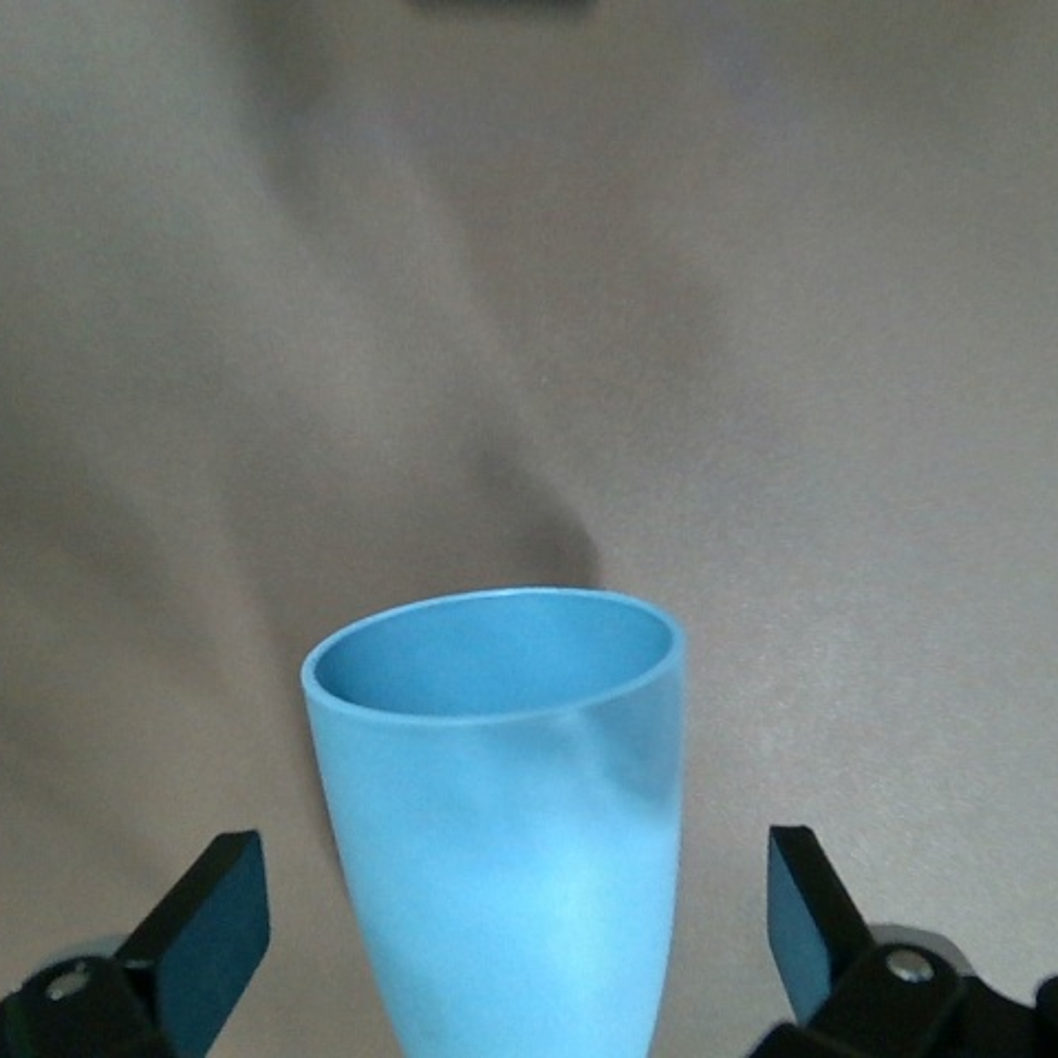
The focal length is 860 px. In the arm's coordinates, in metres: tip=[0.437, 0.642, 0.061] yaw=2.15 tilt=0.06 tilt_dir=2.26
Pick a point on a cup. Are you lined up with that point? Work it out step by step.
Cup: at (497, 728)
Going straight down, the gripper lands at: (518, 842)
Gap right in the image ≈ -0.003 m
Gap up in the image ≈ 0.032 m
Image right, in the arm's axes = (cos(yaw), sin(yaw)) = (cos(2.15), sin(2.15)) = (-0.547, 0.837)
Image up, in the arm's axes = (-sin(yaw), cos(yaw)) = (-0.837, -0.547)
Move = gap right · image right + gap up · image up = -0.003 · (-0.547, 0.837) + 0.032 · (-0.837, -0.547) = (-0.025, -0.020) m
New position = tip + move = (0.437, 0.642) + (-0.025, -0.020) = (0.412, 0.622) m
Length of the move = √((-0.025)² + (-0.020)²) = 0.032 m
Lined up (within 0.02 m)? 0.032 ≥ 0.02, so no
